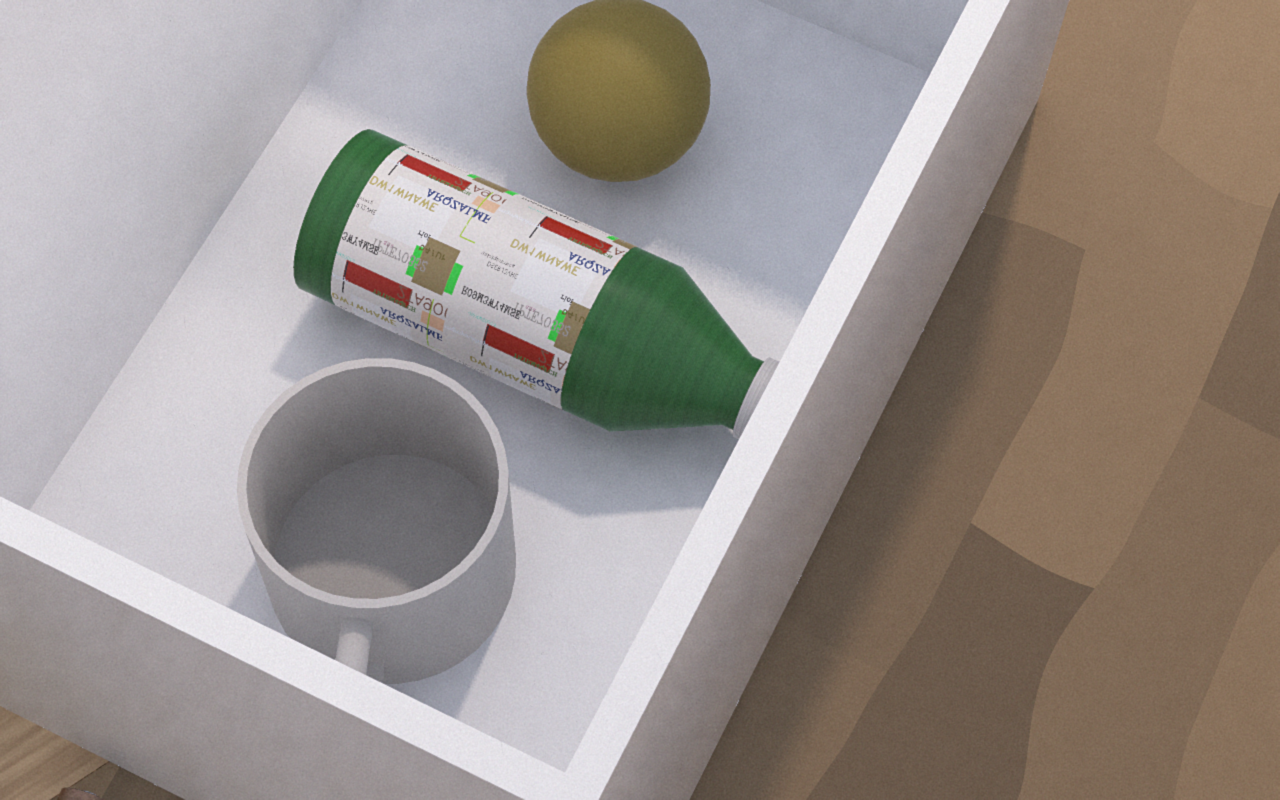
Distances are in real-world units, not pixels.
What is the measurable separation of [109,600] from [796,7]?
425 mm

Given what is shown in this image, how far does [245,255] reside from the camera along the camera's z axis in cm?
87.8

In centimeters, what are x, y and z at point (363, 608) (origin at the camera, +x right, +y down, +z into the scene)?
(-8.5, 6.4, 74.3)

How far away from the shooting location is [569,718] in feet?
2.65

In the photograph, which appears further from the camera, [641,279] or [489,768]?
[641,279]

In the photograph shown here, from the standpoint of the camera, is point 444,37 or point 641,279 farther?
point 444,37

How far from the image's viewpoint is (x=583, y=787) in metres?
0.57

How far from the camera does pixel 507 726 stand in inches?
31.71

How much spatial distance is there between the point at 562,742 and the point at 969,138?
0.796ft

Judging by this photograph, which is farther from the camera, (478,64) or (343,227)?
(478,64)

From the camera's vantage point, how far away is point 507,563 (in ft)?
2.61

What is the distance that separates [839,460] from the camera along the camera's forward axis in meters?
0.78

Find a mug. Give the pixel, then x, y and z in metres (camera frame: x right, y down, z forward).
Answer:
(381, 517), at (-0.090, 0.041, 0.832)

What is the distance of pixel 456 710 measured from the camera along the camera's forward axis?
80.8 centimetres

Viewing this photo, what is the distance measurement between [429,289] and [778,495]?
0.20 m

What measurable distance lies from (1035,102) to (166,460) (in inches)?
13.75

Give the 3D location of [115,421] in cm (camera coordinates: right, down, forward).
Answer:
(-18.6, 0.8, 85.0)

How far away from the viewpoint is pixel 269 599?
0.82 meters
